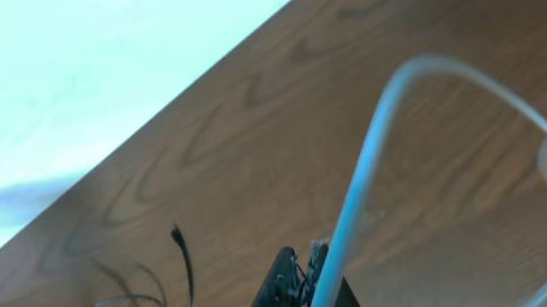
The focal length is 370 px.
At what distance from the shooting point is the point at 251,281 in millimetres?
454

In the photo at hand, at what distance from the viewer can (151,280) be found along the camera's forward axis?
0.544 metres

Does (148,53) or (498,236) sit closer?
(498,236)

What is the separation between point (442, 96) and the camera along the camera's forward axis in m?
0.369

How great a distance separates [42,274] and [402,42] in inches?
28.66

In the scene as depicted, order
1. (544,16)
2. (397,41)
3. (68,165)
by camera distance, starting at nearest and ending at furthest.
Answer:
1. (544,16)
2. (397,41)
3. (68,165)

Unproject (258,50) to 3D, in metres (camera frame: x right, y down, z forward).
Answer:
(-0.021, -0.146, 0.514)

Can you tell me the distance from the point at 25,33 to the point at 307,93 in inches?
12.71

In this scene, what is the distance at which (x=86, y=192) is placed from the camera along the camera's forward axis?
2.184ft

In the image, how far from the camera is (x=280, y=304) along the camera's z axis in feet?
0.221

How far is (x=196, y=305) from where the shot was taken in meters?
0.492

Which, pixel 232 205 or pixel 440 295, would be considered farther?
pixel 232 205

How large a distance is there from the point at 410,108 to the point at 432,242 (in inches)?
5.53

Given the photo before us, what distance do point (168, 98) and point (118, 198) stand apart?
0.613 ft

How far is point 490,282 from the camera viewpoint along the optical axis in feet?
1.049

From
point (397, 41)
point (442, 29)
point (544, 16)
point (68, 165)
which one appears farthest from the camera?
point (68, 165)

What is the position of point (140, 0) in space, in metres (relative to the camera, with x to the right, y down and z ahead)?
(-0.152, -0.175, 0.422)

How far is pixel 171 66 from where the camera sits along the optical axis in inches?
20.77

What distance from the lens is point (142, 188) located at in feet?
1.936

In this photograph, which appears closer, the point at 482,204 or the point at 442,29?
the point at 482,204

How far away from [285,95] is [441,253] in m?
0.262

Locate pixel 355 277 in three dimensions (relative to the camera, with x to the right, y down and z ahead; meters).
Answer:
(0.087, 0.132, 0.387)

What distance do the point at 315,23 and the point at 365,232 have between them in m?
0.271
